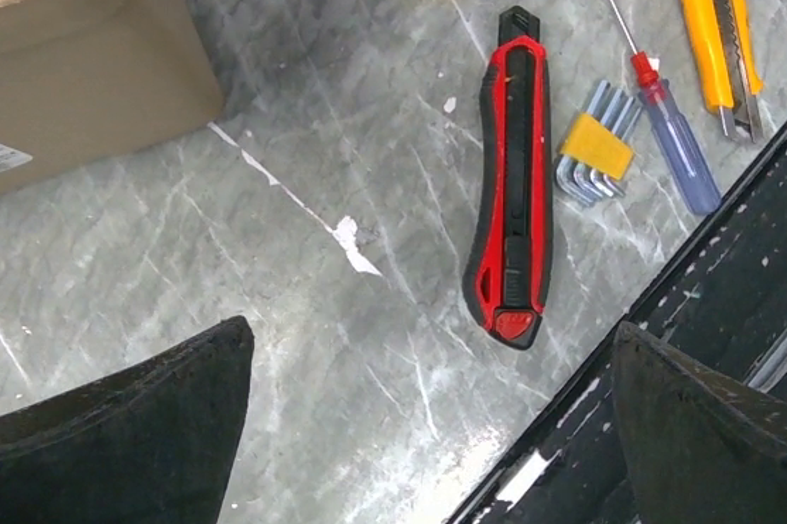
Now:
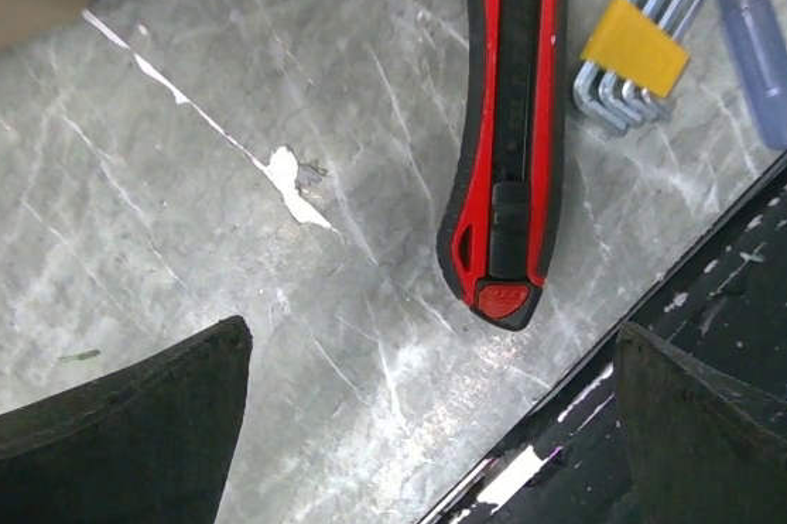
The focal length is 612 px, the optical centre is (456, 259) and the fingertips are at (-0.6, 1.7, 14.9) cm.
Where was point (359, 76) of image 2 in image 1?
[404, 166]
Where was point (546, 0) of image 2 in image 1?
[536, 114]
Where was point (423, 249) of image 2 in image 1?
[450, 291]
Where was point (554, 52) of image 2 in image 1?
[543, 148]
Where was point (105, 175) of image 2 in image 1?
[211, 237]
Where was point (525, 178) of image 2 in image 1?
[526, 233]
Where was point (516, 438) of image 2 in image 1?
[525, 444]
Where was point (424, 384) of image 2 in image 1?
[452, 399]
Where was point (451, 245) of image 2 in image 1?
[475, 282]
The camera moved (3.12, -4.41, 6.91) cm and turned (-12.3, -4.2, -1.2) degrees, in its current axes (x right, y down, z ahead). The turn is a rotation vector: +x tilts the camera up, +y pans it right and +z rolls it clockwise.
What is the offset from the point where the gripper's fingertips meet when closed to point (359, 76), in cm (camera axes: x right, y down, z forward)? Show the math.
In image 1: (404, 166)
Lens distortion: small
Corrected for the turn = (404, 166) rotated by (12.3, 4.2, 1.2) degrees = (451, 25)
Parallax in x = 451 - 359 = 92 px
Pixels from centre = 451 - 456 = -5 px
Depth = (focal length · move right - pixels from centre · move ahead) / parallax = (612 · 3.12 - (-5) · 6.91) / 92 = (1909.44 - (-34.55)) / 92 = 1943.99 / 92 = 21.1 cm
Right of the camera = (x - centre x) · depth / focal length = (359 - 456) · 21.1 / 612 = -3.3 cm
Down from the camera = (y - centre y) · depth / focal length = (76 - 259) · 21.1 / 612 = -6.3 cm
Offset = (right, down, depth) - fingertips = (-3.3, -6.3, 21.1) - (-0.6, 1.7, 14.9) = (-2.7, -8.0, 6.2) cm
Between the fingers? no
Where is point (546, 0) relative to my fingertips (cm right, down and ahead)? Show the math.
In image 1: (536, 114)
Lens distortion: small
Corrected for the turn = (536, 114) rotated by (12.3, 4.2, 1.2) degrees = (595, -35)
Parallax in x = 595 - 546 = 49 px
Pixels from centre = 595 - 456 = 139 px
Depth = (focal length · move right - pixels from centre · move ahead) / parallax = (612 · 3.12 - 139 · 6.91) / 49 = (1909.44 - 960.49) / 49 = 948.95 / 49 = 19.4 cm
Right of the camera = (x - centre x) · depth / focal length = (546 - 456) · 19.4 / 612 = 2.9 cm
Down from the camera = (y - centre y) · depth / focal length = (0 - 259) · 19.4 / 612 = -8.2 cm
Offset = (right, down, depth) - fingertips = (2.9, -8.2, 19.4) - (-0.6, 1.7, 14.9) = (3.5, -9.9, 4.5) cm
Between the fingers? no
